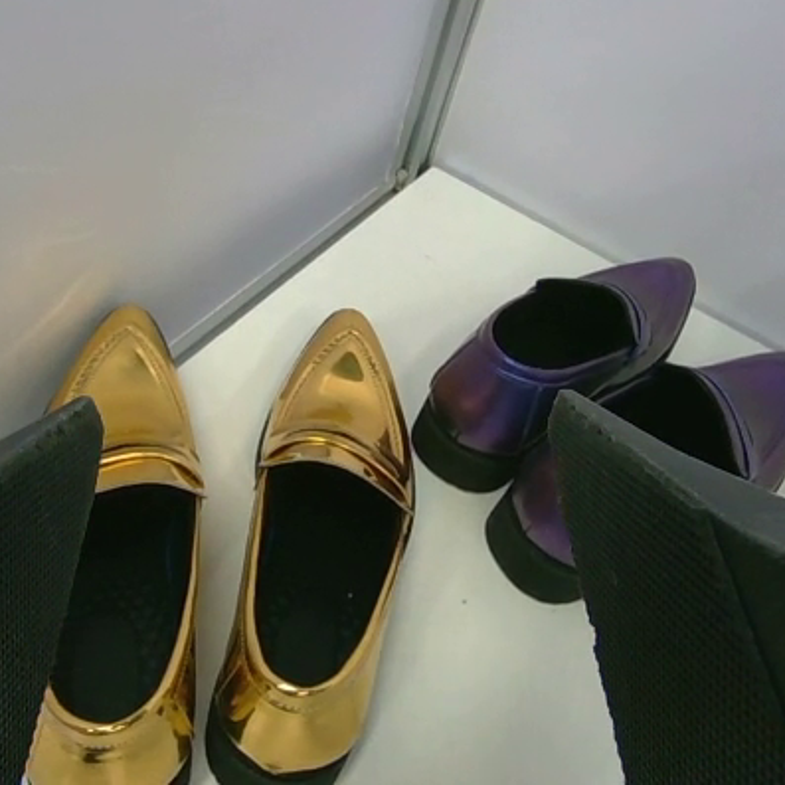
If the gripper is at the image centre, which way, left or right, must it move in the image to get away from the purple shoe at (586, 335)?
left
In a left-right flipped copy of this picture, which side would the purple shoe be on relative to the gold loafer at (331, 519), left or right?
left
